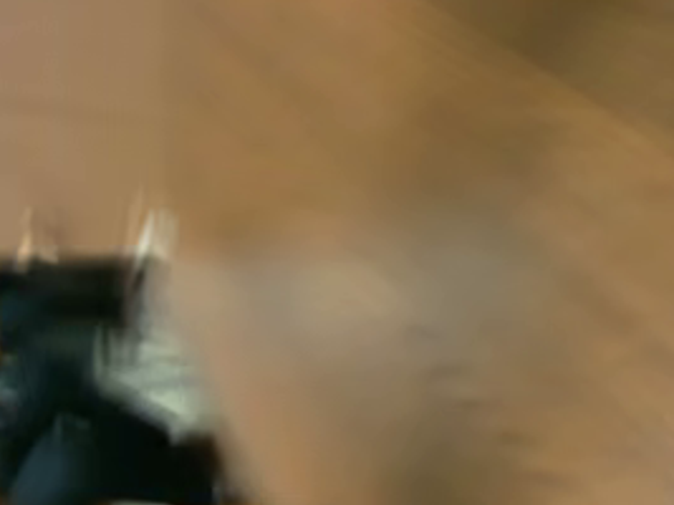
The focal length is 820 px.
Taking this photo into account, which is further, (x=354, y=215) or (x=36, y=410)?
(x=36, y=410)

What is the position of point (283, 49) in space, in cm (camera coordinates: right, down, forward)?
(-3.5, -14.8, 62.7)

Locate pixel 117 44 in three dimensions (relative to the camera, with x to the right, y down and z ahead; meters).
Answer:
(-0.201, -0.196, 0.841)

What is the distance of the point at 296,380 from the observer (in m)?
0.624

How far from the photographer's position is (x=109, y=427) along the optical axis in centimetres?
221.1

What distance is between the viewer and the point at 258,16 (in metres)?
0.667

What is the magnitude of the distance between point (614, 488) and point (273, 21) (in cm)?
43.9

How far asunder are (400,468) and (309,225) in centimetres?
18.9

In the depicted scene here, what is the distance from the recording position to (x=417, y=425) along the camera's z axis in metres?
0.477

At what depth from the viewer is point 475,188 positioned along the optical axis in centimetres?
42.1

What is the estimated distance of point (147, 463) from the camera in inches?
88.40

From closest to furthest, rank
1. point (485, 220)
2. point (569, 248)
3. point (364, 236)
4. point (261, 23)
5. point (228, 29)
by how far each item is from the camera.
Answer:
point (569, 248) < point (485, 220) < point (364, 236) < point (261, 23) < point (228, 29)

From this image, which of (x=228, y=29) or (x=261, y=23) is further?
(x=228, y=29)

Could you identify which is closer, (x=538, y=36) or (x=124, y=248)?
(x=538, y=36)

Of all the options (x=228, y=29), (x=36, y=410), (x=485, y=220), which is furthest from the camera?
(x=36, y=410)

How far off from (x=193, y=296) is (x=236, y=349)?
116mm

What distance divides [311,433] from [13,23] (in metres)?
0.465

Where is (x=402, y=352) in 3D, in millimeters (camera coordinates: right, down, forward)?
(40, 60, 489)

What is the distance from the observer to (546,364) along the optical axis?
375mm

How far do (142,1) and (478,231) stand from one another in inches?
20.80

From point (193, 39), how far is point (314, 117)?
0.859 ft

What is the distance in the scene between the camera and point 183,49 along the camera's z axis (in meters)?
0.828

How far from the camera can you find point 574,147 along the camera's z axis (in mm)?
357
